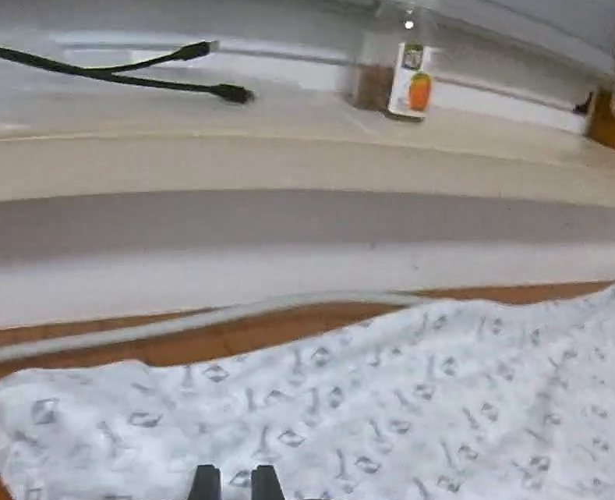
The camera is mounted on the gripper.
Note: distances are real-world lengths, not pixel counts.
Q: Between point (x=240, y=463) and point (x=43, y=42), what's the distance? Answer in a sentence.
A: The Euclidean distance from point (x=240, y=463) to point (x=43, y=42) measures 25.7 cm.
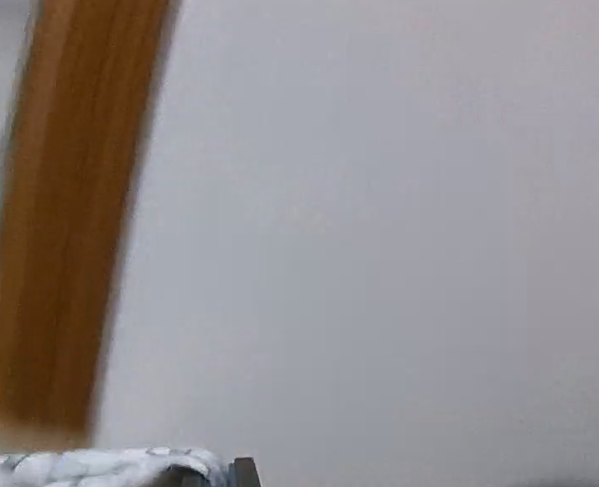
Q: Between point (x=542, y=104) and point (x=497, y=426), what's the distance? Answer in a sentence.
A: The Euclidean distance from point (x=542, y=104) to point (x=497, y=426) measures 22.3 cm.
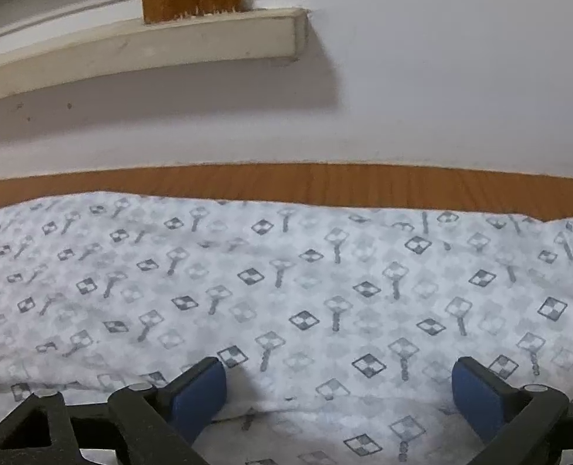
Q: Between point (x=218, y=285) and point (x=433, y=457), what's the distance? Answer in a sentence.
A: The Euclidean distance from point (x=218, y=285) to point (x=433, y=457) measures 12.0 cm.
